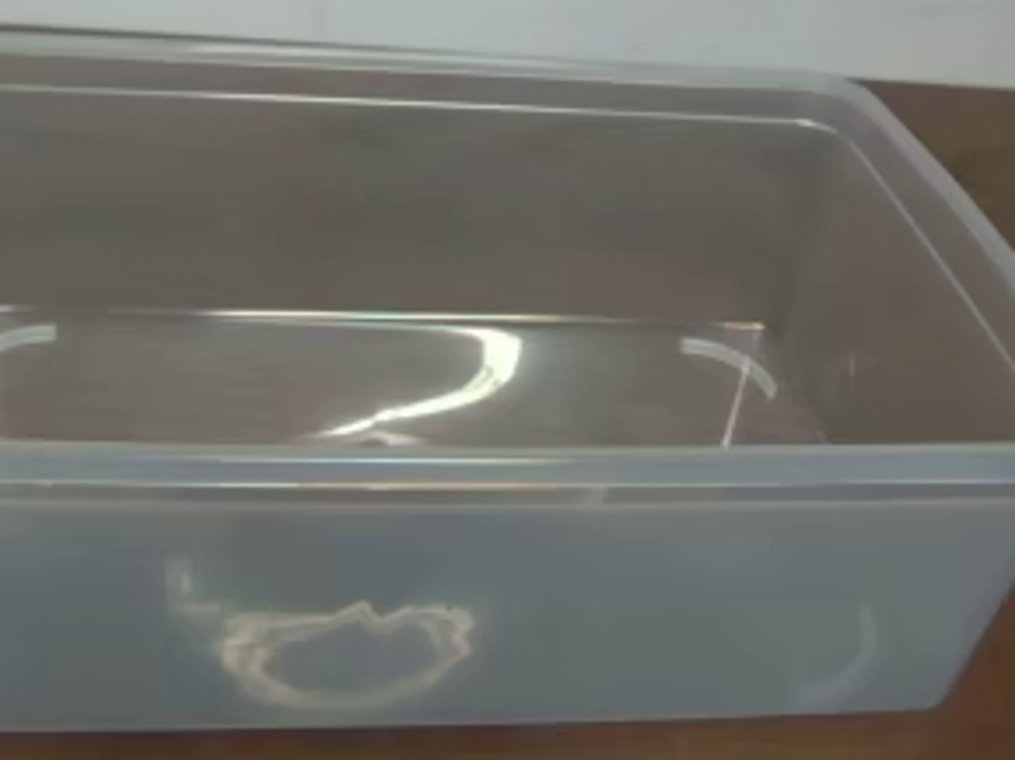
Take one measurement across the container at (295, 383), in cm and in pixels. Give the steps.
Real span: about 19.5 cm
Opposite edges: (313, 50), (313, 723)
Span in the image = 723 - 50 = 673 px
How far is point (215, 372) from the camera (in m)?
0.379
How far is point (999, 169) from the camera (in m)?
0.556
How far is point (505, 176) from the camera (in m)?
0.386
